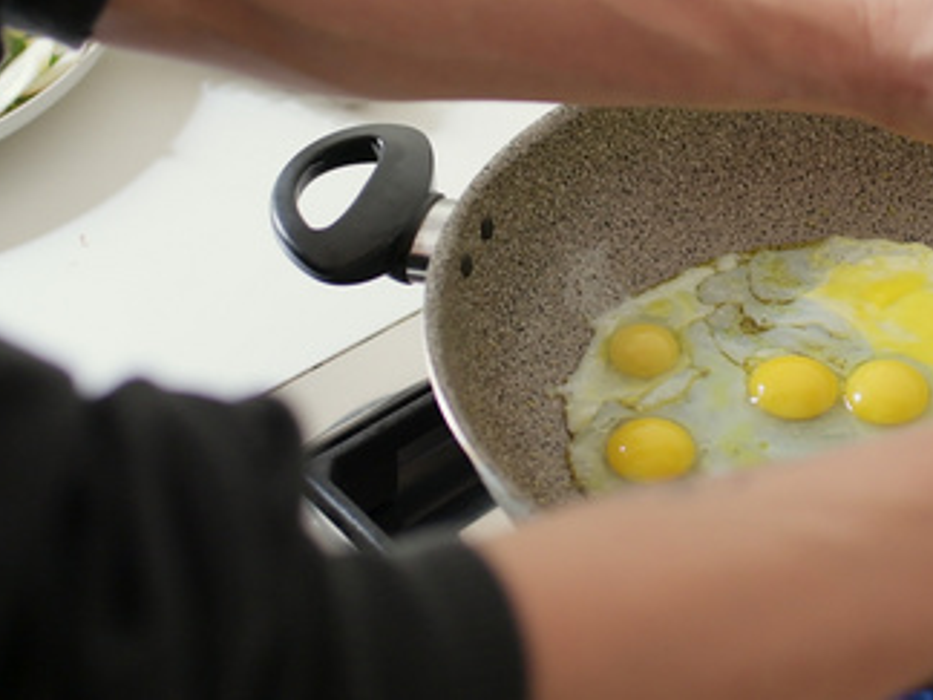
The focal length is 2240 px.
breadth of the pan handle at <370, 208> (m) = 0.059
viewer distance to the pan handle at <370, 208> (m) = 0.740
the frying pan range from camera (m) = 0.814
